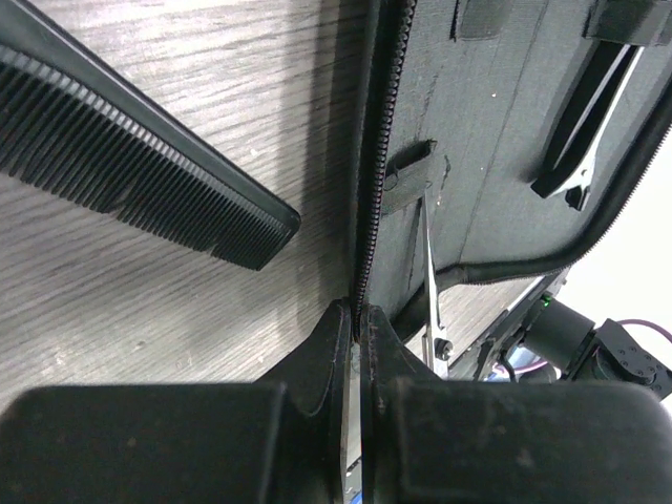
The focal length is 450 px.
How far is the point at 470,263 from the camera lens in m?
0.25

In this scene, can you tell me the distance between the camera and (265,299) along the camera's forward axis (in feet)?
0.47

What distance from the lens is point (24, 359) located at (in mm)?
96

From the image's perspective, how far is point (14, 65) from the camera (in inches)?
2.70

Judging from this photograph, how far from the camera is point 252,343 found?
0.494 ft

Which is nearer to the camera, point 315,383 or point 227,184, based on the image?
point 315,383

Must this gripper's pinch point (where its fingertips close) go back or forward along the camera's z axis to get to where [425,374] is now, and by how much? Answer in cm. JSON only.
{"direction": "back", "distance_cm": 6.6}

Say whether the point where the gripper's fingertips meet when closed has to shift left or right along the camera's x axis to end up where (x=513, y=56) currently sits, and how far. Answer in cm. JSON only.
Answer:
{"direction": "right", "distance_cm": 6.1}

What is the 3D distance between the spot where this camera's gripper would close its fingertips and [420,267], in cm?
6.5

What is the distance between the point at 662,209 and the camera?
1.999 feet

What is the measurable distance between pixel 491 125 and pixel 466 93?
30mm

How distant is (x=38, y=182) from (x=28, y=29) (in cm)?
2.4

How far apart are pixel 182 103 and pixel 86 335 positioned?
55mm

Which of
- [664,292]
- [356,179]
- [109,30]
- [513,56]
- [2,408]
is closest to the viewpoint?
[109,30]

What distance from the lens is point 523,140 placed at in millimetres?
206

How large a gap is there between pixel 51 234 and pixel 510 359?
48.6 cm

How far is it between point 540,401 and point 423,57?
0.394 feet

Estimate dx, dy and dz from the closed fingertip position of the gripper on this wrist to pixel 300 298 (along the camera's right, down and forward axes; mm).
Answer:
(-17, -2, 10)

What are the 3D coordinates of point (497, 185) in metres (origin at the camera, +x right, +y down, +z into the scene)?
(0.078, -0.032, 0.214)

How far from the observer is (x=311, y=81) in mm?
113

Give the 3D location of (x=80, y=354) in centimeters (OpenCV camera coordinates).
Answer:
(-5.7, 2.3, 10.5)

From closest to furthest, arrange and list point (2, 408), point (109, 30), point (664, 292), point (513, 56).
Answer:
point (109, 30) → point (2, 408) → point (513, 56) → point (664, 292)

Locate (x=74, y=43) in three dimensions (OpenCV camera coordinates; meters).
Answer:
(-0.041, -0.033, 0.073)

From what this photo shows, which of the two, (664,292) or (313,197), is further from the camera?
(664,292)

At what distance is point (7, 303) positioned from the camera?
0.287ft

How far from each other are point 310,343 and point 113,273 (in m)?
0.04

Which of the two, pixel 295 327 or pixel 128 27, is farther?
pixel 295 327
